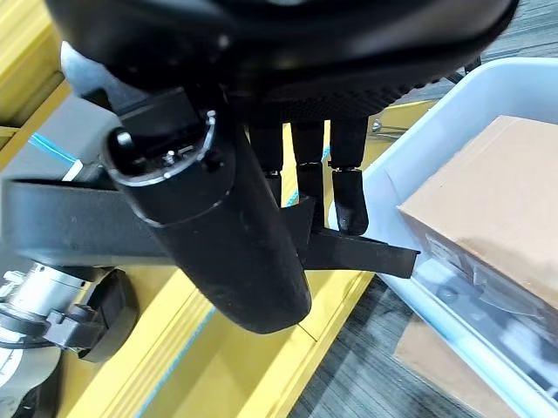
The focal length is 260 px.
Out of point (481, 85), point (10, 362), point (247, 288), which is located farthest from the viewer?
point (481, 85)

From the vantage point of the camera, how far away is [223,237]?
61 mm

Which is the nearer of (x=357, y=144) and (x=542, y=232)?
(x=357, y=144)

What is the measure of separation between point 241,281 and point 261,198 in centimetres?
2.4

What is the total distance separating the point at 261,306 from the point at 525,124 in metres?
0.418

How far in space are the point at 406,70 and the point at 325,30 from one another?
0.064ft

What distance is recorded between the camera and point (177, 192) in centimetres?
5.3

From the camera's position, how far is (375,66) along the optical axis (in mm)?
51

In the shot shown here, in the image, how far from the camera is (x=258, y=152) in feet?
0.408

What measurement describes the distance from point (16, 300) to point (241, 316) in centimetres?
27.5

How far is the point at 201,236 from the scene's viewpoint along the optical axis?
0.060 metres

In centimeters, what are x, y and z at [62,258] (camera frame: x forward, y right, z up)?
(9.3, -7.6, -1.5)

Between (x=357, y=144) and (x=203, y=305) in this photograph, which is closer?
(x=357, y=144)

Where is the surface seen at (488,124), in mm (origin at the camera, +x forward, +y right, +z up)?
(369, 292, 128)

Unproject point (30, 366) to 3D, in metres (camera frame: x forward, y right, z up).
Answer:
(0.238, -0.226, -0.138)

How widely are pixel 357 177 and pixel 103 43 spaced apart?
11.8cm

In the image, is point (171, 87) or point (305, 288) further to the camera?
point (305, 288)

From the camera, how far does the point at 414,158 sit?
1.188 ft

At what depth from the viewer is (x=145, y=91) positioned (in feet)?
0.162

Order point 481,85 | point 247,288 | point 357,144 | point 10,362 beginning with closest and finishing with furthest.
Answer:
point 247,288
point 357,144
point 10,362
point 481,85

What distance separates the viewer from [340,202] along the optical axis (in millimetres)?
143

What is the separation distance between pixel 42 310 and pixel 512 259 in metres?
0.449

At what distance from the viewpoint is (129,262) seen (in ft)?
0.312
